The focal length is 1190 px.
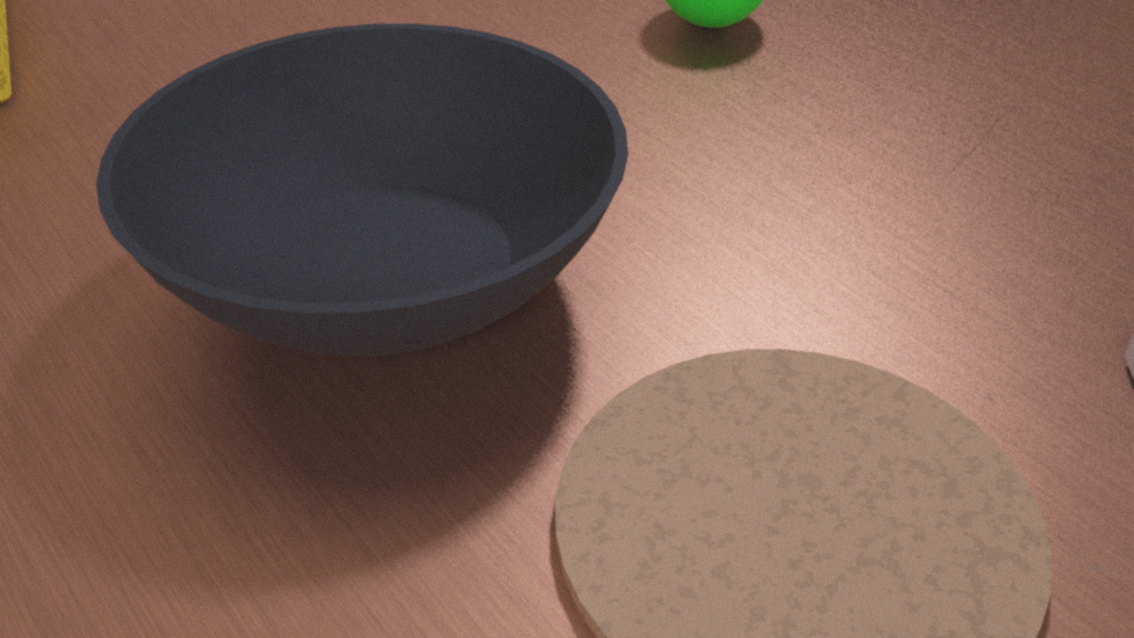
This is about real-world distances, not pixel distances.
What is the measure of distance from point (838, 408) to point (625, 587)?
69 millimetres

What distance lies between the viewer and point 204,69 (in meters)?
0.308

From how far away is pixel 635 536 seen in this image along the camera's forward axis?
0.236 m

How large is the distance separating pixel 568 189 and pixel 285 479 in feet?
0.335

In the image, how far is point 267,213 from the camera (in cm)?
31.4

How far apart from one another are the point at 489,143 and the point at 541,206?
0.097 ft

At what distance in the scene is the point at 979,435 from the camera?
0.256 meters

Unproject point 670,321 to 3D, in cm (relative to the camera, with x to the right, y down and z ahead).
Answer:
(2.5, 0.1, 29.1)

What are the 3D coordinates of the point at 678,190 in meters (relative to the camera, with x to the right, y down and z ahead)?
(0.031, -0.036, 0.334)

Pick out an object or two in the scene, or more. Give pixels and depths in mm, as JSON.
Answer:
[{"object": "bowl", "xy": [364, 183], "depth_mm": 327}]

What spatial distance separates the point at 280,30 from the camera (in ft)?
1.335

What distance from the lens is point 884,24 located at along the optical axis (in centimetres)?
41.0

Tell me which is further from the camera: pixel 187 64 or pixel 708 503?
pixel 187 64

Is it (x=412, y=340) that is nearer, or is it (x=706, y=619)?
(x=706, y=619)

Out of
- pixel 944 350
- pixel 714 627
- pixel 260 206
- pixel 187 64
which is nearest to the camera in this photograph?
pixel 714 627

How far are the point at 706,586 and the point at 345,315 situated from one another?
0.088m

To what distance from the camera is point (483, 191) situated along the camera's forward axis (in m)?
0.322

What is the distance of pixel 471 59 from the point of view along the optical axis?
1.063 feet
